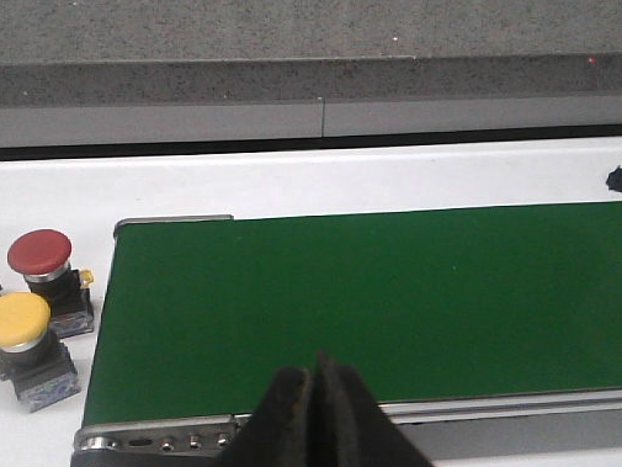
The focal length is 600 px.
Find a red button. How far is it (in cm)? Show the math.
Location: (38, 251)
Endpoints: (9, 251), (70, 251)
Size in pixels = 70 − 9 = 61 px
True size ≈ 3.7 cm
Distance = focal length × true size / size in pixels = 600 × 3.7 / 61 = 36.4 cm
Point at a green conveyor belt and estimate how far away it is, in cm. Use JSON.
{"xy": [551, 297], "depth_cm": 37.0}
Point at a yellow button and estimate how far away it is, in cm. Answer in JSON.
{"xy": [14, 319], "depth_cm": 34.4}
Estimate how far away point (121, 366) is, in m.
0.33
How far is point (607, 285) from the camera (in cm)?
37.7
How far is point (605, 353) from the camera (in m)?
0.34
